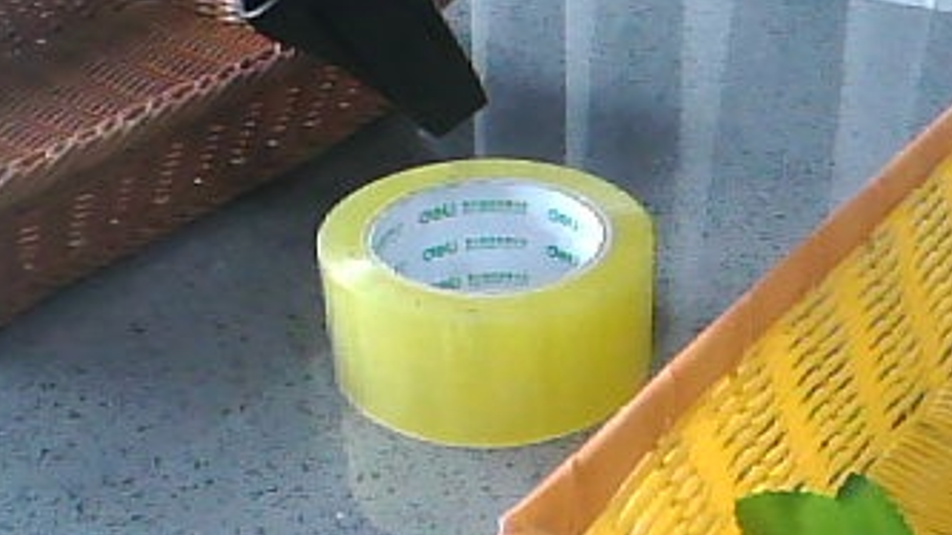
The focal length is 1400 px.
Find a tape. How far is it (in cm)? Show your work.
Location: (541, 350)
Opposite edges: (327, 301), (650, 301)
Apparent size = 650 − 327 = 323 px
Real size ≈ 10.6 cm
Depth = focal length × real size / apparent size = 1400 × 10.6 / 323 = 45.9 cm
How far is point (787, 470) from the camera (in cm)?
38.6
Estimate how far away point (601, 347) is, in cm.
46.0
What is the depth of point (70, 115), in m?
0.634
